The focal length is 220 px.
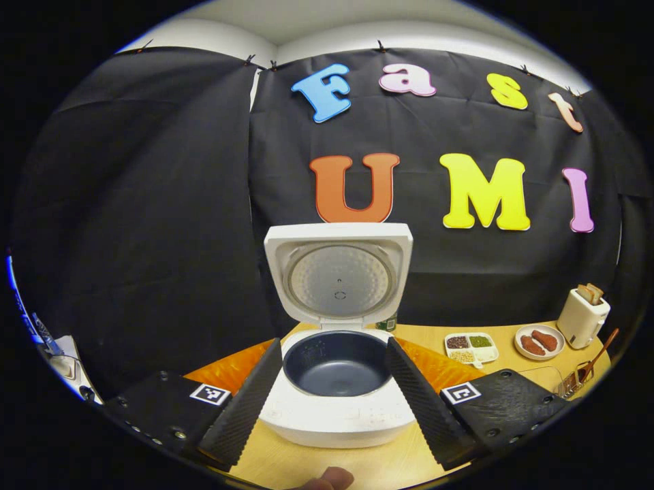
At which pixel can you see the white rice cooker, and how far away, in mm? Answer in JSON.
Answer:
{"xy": [336, 415], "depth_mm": 178}

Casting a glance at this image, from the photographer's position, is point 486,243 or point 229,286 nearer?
point 486,243

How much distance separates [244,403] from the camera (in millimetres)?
67

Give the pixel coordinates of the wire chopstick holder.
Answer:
(570, 386)

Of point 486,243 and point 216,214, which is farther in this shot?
point 216,214

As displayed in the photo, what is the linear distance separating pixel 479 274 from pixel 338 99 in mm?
908

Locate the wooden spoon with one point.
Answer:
(601, 352)

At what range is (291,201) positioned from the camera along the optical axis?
0.775 meters

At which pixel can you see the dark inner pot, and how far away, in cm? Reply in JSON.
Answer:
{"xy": [335, 356], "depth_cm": 36.3}

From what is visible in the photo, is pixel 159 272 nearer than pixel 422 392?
No

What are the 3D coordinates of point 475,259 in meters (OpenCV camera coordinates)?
(0.497, 0.053, 0.606)

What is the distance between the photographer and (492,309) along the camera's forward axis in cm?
59.9

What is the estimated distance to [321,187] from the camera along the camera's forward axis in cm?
74.8

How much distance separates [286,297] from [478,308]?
2.261ft

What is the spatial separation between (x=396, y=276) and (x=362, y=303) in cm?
9.3

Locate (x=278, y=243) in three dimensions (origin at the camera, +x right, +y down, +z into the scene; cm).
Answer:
(-6.6, -0.2, 29.1)

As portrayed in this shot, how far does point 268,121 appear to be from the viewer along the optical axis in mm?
742

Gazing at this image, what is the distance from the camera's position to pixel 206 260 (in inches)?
25.75

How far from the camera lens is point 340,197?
28.88 inches

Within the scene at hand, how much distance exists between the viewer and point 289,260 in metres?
0.315

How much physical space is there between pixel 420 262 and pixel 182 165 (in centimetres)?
87.4
